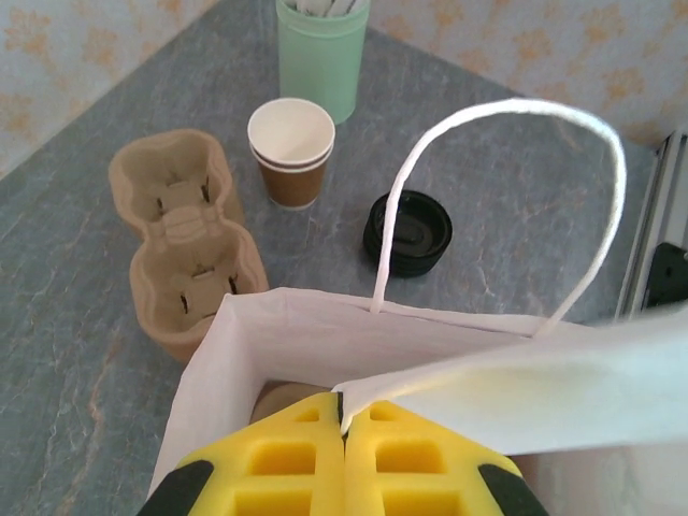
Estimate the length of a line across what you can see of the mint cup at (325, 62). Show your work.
Real span ≈ 9.7 cm
Opposite edges: (279, 61), (360, 63)
Span in pixels = √((360 - 279)² + (63 - 61)²) = 81 px
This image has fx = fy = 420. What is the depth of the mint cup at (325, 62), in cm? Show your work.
Distance = focal length · real span / span in pixels = 420 · 9.7 / 81 = 50.3 cm
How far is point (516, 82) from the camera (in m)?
0.691
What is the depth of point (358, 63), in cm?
52.0
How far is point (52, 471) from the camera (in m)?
0.369
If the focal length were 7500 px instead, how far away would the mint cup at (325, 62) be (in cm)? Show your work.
Distance = focal length · real span / span in pixels = 7500 · 9.7 / 81 = 898.1 cm
